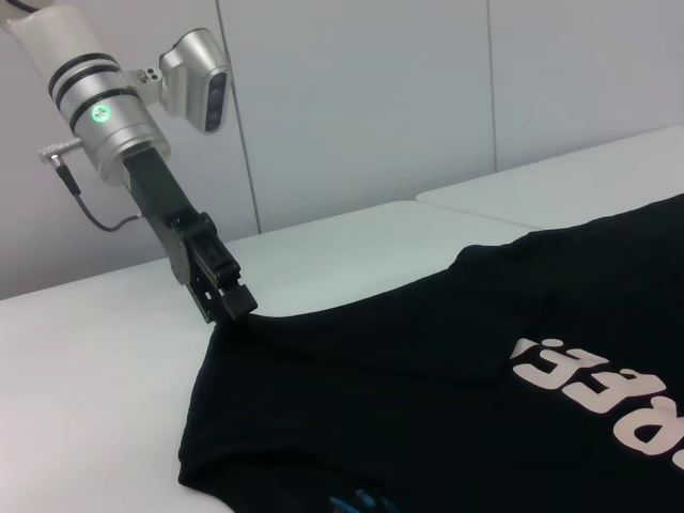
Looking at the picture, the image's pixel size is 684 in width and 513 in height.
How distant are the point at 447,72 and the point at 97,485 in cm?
76.0

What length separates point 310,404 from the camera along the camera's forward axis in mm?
399

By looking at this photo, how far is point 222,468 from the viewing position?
0.353 metres

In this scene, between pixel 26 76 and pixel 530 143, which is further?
pixel 530 143

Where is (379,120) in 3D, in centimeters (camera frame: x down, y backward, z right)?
(-19.7, -92.3, 4.5)

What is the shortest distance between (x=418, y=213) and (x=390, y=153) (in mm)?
150

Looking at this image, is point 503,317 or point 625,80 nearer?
point 503,317

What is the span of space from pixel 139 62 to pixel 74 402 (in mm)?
466

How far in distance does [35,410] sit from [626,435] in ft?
1.245

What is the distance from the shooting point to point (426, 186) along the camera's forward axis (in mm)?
982

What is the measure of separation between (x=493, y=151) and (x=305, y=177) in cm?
31.3

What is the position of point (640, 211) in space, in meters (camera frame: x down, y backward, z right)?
(-0.050, -0.696, 0.311)

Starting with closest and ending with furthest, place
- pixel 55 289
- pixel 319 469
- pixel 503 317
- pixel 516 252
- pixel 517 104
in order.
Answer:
pixel 319 469
pixel 503 317
pixel 516 252
pixel 55 289
pixel 517 104

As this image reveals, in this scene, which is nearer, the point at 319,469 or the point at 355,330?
the point at 319,469

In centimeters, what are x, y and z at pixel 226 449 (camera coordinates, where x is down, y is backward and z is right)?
(10.7, -36.3, -6.8)

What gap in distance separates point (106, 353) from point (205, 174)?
0.364 m

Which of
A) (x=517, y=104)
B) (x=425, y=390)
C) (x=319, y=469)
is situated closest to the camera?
(x=319, y=469)

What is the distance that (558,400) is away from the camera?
367 millimetres

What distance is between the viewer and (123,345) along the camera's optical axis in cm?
54.5

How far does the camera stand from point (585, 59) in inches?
40.56

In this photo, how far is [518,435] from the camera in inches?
13.43

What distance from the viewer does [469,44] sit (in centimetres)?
94.7

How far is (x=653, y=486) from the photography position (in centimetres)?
29.2
